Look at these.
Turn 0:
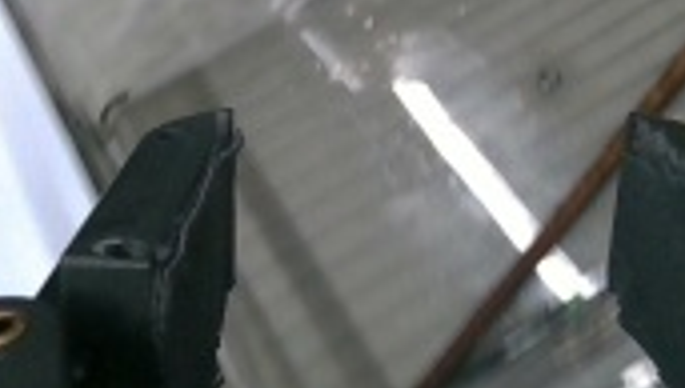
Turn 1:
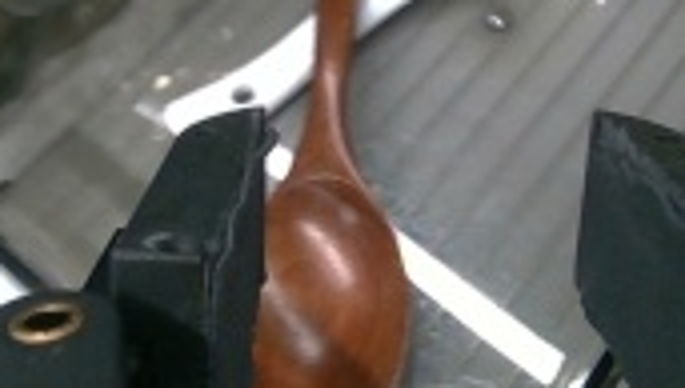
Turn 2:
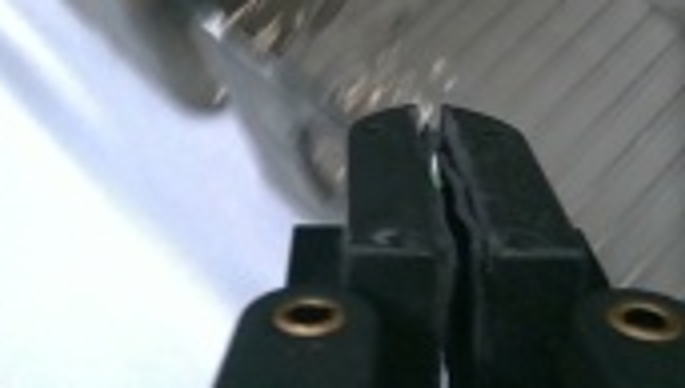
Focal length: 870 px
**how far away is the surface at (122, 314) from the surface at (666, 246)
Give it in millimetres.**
Close to 130mm.

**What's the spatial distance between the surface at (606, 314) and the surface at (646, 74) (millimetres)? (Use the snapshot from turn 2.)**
Roughly 166mm in a straight line.

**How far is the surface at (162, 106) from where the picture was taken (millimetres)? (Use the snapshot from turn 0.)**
That's 288mm.

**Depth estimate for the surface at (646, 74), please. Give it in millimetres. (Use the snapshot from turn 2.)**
I'd say 223mm.

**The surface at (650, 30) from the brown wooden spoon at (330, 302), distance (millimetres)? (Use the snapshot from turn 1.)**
114mm

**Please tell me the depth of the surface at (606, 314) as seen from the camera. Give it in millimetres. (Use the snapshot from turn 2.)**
It's roughly 72mm from the lens.

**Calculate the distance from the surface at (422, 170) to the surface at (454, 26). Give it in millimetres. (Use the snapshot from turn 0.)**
55mm

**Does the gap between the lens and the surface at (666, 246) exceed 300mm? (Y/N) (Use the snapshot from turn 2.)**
N.

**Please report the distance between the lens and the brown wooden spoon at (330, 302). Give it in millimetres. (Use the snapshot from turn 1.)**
About 178mm from the camera.

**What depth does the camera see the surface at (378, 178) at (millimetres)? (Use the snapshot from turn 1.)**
The surface at (378, 178) sits about 213mm away.

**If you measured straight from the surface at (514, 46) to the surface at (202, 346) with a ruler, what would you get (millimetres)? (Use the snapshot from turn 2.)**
Estimated: 112mm.

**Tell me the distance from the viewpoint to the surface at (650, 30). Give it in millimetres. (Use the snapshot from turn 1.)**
The depth is 224mm.

